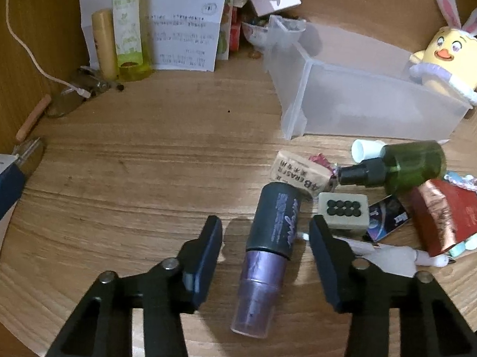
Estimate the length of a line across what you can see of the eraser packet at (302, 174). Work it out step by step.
True span ≈ 4.6 cm
Edge pixels: (273, 162), (331, 187)
Span in the image = sqrt((331 - 273)^2 + (187 - 162)^2) = 63 px
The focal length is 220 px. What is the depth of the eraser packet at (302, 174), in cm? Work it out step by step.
Distance from the camera = focal length * true span / span in the image = 220 * 4.6 / 63 = 16.1 cm
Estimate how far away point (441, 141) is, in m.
0.236
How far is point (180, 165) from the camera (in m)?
0.154
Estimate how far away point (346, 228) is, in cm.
13.0
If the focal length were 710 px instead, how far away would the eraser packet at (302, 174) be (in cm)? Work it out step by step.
Distance from the camera = focal length * true span / span in the image = 710 * 4.6 / 63 = 51.8 cm
